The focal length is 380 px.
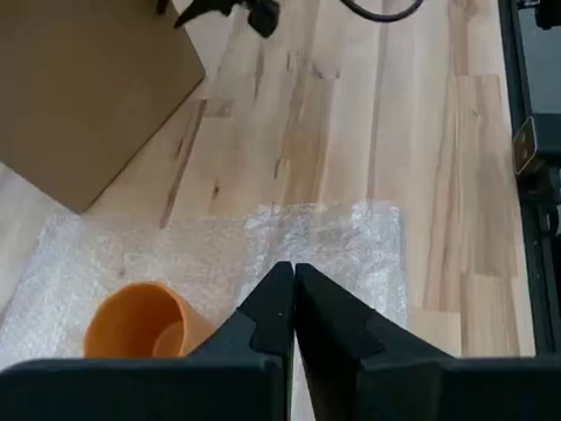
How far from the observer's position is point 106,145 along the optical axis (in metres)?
0.444

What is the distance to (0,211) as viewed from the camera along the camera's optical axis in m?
0.510

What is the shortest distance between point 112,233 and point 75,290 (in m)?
0.078

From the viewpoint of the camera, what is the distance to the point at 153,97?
0.476m

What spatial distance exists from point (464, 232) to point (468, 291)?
0.196 feet

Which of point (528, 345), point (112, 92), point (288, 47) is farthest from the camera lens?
point (288, 47)

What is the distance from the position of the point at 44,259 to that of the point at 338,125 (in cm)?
40.1

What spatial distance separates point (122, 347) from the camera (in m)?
0.323

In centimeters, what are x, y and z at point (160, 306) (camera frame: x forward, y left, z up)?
(34.0, 11.0, -8.8)

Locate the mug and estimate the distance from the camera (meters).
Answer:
[144,322], 0.343 meters

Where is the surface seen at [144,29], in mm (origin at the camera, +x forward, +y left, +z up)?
(421, 155, 205)

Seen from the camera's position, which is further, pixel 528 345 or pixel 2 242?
pixel 2 242

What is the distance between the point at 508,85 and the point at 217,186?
356mm

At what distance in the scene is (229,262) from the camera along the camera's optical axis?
0.409 meters

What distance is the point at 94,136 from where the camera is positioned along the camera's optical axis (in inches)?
16.66

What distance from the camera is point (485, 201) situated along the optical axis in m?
0.387

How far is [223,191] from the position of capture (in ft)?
1.490
